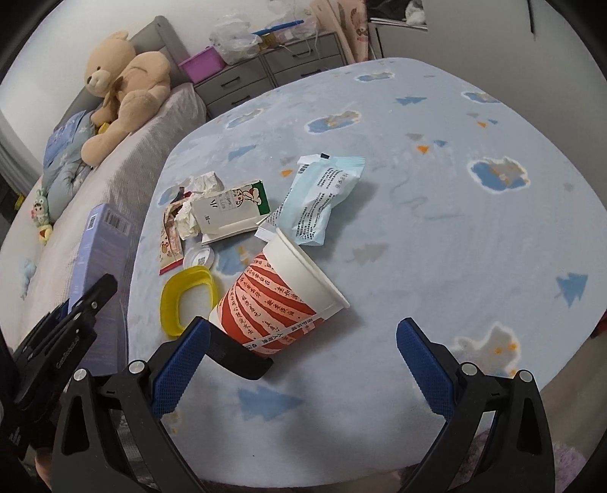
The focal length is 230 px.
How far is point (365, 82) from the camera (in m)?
0.366
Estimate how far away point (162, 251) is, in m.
0.267
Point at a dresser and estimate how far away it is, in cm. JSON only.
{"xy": [296, 60], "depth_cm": 104.1}
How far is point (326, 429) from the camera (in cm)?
13.2
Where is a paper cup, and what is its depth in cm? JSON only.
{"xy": [281, 297], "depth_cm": 12.9}
